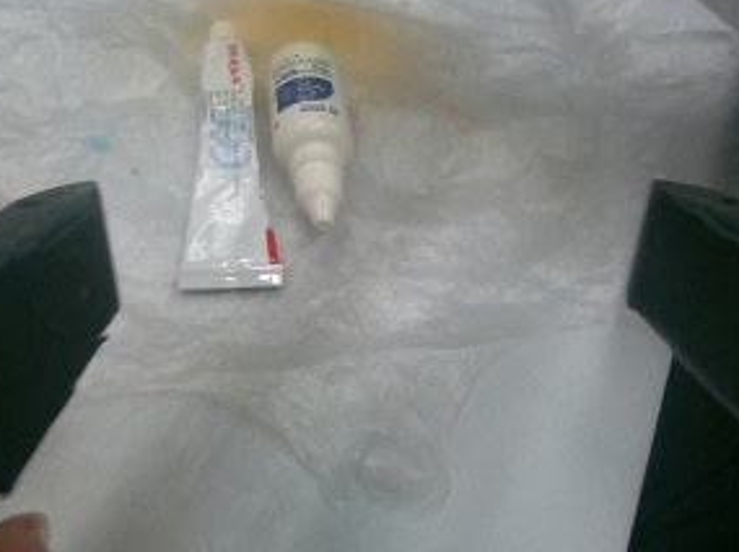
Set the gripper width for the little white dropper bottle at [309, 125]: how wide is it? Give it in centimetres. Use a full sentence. For the little white dropper bottle at [309, 125], the width is 3 centimetres.
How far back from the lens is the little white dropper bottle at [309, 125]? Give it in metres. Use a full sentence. In this image, the depth of the little white dropper bottle at [309, 125] is roughly 0.20 metres.
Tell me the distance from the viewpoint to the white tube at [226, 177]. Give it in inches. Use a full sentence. In this image, the depth of the white tube at [226, 177] is roughly 8 inches.
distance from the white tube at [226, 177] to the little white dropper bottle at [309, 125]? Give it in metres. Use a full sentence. In the real scene, the white tube at [226, 177] and the little white dropper bottle at [309, 125] are separated by 0.04 metres, point to point.
